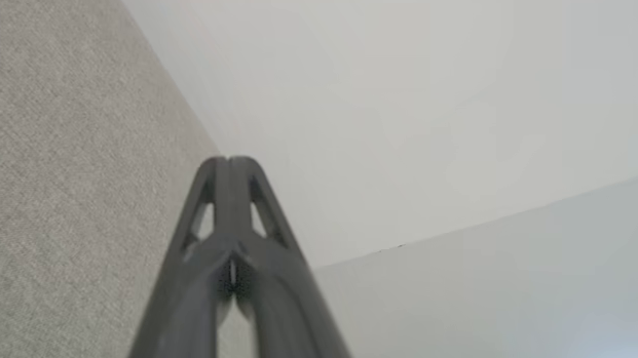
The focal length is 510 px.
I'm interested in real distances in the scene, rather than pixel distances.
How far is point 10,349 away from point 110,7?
264mm

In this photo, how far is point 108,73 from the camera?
31.5 centimetres

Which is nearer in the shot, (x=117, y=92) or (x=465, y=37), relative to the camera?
(x=117, y=92)

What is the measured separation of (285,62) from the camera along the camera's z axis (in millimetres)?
639

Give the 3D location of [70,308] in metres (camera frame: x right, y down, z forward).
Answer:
(-0.111, 0.059, 0.223)

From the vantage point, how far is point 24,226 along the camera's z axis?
0.208 metres

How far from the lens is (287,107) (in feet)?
2.264

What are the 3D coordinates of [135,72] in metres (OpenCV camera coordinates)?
(-0.136, -0.078, 0.358)

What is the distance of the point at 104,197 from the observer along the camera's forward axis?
0.267 m

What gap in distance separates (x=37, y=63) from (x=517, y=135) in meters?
0.641

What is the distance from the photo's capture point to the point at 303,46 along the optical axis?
626mm

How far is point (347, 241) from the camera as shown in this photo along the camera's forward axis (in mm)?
901

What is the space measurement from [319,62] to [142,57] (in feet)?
0.988

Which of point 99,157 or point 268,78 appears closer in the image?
point 99,157

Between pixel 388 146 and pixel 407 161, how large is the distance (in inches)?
1.64

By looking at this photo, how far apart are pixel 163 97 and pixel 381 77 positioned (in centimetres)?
34.5

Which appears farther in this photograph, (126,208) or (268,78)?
(268,78)

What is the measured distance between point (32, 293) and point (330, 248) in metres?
0.723

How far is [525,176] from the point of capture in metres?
0.795

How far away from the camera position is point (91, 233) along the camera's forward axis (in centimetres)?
25.0

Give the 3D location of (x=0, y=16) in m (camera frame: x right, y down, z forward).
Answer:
(-0.162, -0.081, 0.229)
